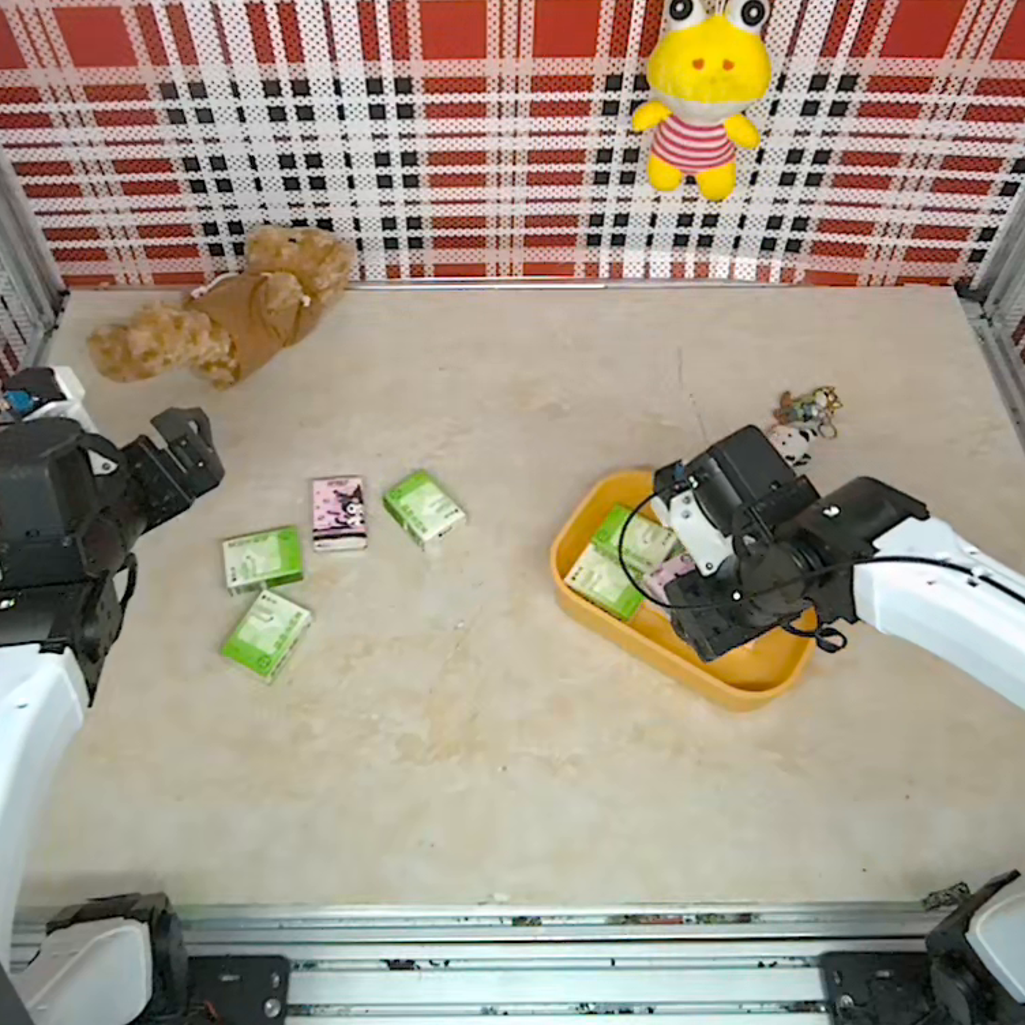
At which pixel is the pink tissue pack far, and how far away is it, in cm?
(338, 506), 101.2 cm
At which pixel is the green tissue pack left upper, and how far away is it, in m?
(266, 558), 0.973 m
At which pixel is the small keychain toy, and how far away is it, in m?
(821, 405), 1.105 m
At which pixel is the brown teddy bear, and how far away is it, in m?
(288, 278), 1.069 m
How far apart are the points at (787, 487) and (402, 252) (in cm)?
70.7
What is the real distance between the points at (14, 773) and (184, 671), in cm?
45.2
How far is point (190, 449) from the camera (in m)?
0.743
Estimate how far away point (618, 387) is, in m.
1.135
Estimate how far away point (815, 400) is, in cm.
111.2
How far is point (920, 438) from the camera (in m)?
1.088
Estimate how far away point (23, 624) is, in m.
0.572
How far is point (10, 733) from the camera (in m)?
0.506
